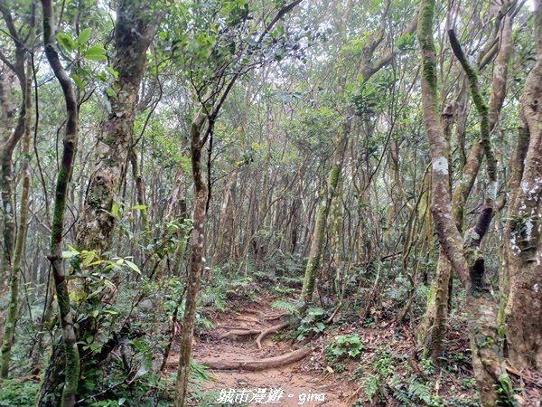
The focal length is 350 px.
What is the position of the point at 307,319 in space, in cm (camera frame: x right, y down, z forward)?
(68, 217, 651)

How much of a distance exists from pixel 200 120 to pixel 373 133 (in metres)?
6.37

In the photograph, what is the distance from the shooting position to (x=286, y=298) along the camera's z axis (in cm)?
953

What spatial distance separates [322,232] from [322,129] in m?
2.55

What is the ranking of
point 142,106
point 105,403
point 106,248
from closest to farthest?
point 105,403, point 106,248, point 142,106

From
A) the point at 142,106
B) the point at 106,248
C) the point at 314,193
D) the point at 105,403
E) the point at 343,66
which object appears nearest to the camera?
the point at 105,403

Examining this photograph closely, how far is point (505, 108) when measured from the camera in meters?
8.27

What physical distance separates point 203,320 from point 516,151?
194 inches

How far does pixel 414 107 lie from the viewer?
7.37m

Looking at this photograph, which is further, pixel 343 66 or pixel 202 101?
pixel 343 66

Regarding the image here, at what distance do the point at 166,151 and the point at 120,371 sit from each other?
577 centimetres

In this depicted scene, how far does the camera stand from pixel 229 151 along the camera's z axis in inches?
441

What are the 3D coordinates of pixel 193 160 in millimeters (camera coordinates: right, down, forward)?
(-650, -361, 2932)

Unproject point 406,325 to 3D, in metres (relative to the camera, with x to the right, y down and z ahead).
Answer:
(2.12, 1.91, 5.46)

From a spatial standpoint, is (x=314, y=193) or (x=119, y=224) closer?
(x=119, y=224)

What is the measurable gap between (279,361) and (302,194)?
782 cm

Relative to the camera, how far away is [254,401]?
4.33 m

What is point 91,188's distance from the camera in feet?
10.7

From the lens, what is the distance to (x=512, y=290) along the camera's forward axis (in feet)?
11.7

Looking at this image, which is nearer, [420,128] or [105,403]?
[105,403]

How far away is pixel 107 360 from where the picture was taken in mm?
3041

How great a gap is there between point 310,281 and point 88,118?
703 centimetres

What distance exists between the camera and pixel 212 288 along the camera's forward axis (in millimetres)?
8797
